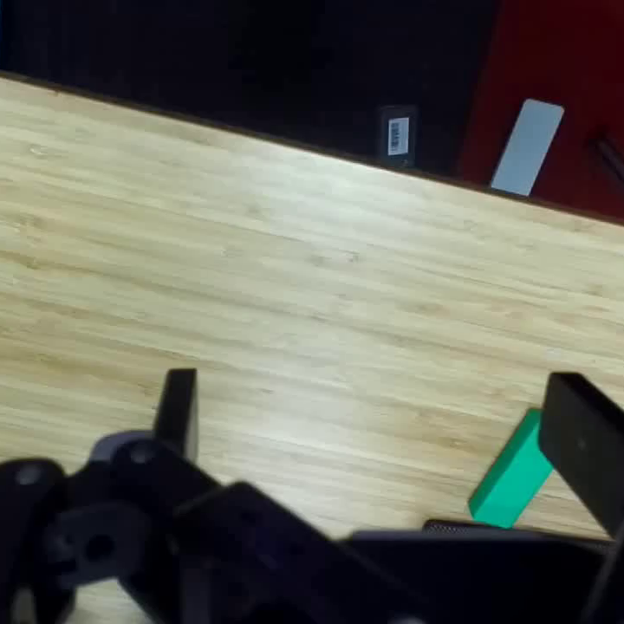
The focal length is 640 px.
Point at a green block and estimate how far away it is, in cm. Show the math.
Position in the image: (519, 473)
Edge pixels: (497, 458), (540, 486)
Size in the image = sqrt((540 - 497)^2 + (486 - 458)^2) = 51 px
Actual size: about 3.3 cm
Distance = focal length * actual size / size in the image = 640 * 3.3 / 51 = 41.4 cm
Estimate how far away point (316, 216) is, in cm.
36.8
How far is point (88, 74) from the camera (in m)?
1.25
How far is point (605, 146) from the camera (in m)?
1.27
